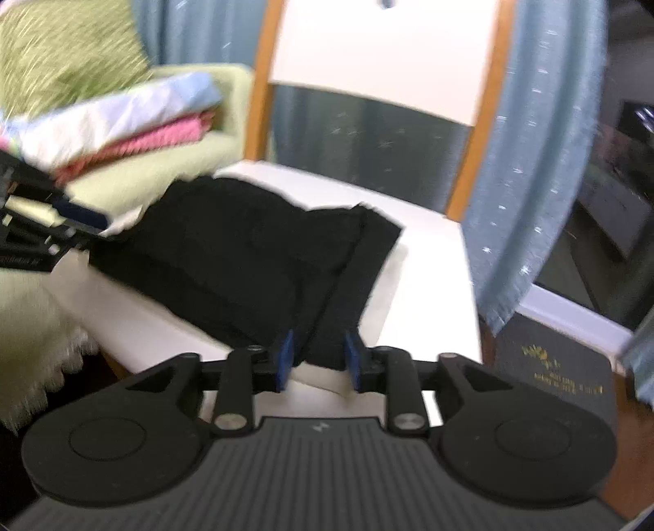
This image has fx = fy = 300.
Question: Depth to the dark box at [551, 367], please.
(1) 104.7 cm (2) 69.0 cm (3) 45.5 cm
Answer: 2

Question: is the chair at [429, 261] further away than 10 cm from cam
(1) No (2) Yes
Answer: 2

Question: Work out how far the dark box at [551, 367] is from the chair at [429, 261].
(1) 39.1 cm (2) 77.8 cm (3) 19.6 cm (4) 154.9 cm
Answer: 2

